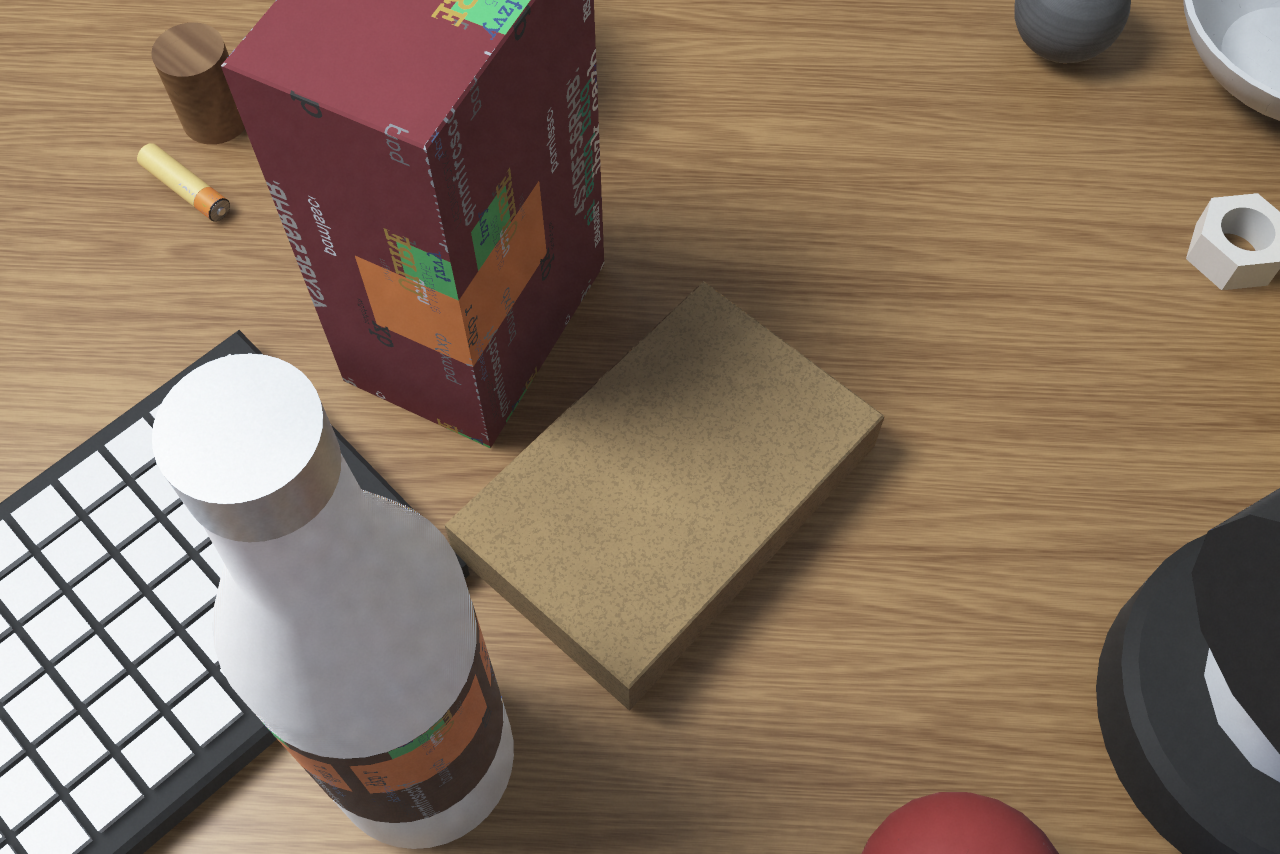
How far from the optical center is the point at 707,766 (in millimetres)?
444

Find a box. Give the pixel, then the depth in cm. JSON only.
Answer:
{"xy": [664, 490], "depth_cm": 46.1}

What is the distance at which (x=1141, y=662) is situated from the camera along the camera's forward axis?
42.4 cm

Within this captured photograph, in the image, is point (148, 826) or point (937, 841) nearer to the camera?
point (937, 841)

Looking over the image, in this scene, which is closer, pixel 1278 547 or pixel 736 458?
pixel 1278 547

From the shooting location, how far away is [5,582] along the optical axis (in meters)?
0.455

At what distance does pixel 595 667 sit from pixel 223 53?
28.4 cm

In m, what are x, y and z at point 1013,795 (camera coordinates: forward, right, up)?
(0.440, 0.121, -0.119)

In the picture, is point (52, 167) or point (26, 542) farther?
point (52, 167)

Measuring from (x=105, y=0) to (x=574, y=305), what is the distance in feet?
0.873

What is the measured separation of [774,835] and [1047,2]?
34.6 centimetres

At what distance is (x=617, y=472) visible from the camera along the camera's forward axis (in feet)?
1.523

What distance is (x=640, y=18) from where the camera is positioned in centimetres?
59.5

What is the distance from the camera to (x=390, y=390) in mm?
495

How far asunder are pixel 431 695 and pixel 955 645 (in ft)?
0.699

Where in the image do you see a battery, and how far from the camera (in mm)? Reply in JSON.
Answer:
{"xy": [183, 182], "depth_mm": 541}

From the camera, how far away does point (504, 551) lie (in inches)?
17.75

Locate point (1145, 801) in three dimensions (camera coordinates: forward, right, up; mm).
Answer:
(426, 158, -117)

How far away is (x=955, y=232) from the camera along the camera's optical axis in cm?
54.2
